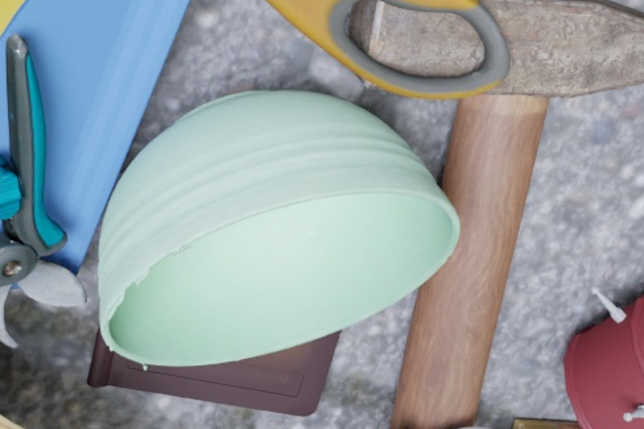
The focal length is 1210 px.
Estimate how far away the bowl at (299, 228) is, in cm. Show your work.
Opposite edges: (99, 230), (458, 230)
Physical size ≈ 14.7 cm
Apparent size = 458 − 99 = 359 px
Depth = focal length × physical size ÷ apparent size = 1210 × 14.7 ÷ 359 = 49.5 cm
